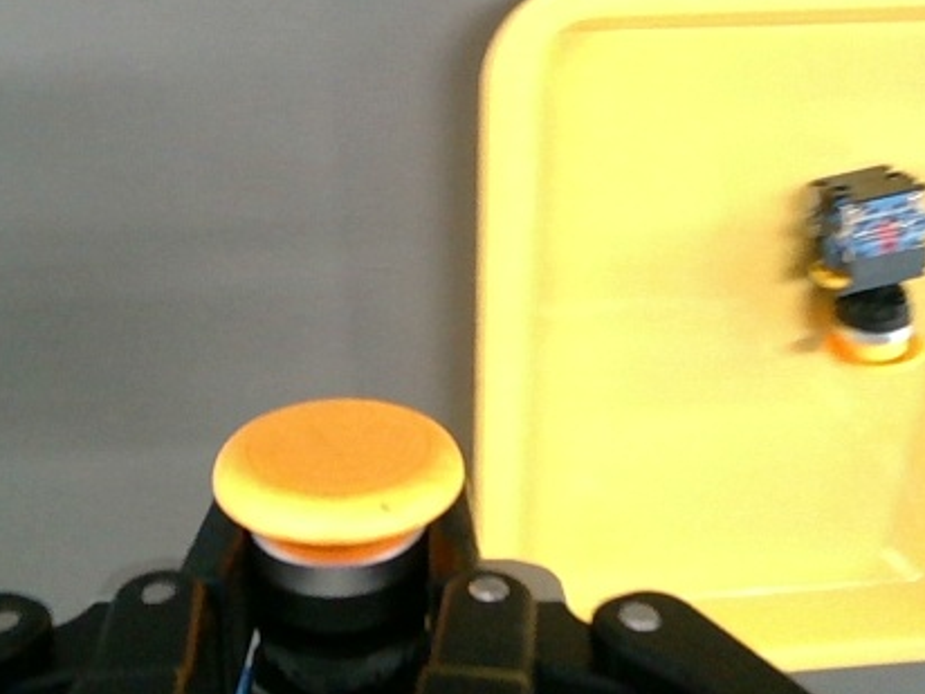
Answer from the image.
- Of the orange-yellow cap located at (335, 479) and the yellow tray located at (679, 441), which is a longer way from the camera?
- The yellow tray is the more distant one.
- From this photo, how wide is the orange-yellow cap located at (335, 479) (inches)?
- It measures about 1.5 in.
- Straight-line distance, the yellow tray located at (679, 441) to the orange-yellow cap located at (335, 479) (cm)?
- That's roughly 31.2 cm.
